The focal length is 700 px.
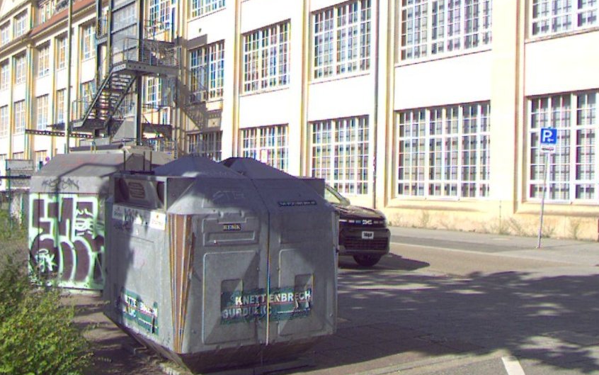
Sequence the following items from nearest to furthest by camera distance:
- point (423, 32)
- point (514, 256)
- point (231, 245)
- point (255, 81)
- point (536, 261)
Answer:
point (231, 245) → point (536, 261) → point (514, 256) → point (423, 32) → point (255, 81)

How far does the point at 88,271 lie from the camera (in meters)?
8.69

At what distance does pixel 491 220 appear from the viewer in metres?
26.0

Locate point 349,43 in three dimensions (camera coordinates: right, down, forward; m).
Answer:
(2.23, -6.44, 33.11)

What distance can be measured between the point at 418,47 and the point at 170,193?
26042 mm

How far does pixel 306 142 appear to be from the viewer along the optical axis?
116 feet

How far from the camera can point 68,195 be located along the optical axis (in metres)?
8.69

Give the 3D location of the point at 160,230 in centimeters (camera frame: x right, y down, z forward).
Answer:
(-101, 30, 495)

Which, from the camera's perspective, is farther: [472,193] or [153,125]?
[153,125]

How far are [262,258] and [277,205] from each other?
41cm

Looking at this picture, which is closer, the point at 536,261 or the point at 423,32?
the point at 536,261

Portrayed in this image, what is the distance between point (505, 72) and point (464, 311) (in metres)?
18.9

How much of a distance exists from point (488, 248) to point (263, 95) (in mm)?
21317

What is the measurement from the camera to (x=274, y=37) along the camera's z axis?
37404 mm

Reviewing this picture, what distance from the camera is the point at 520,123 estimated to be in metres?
25.8

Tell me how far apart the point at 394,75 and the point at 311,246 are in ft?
83.3

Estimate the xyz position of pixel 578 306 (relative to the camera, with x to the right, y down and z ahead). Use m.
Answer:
(3.53, 1.47, 9.64)

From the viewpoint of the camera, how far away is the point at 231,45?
3964cm

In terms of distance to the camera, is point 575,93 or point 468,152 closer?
point 575,93

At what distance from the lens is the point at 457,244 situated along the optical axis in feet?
64.1

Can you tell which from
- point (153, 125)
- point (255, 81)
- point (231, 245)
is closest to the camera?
point (231, 245)

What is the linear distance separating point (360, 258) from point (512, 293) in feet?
13.4

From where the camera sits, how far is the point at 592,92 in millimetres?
24046
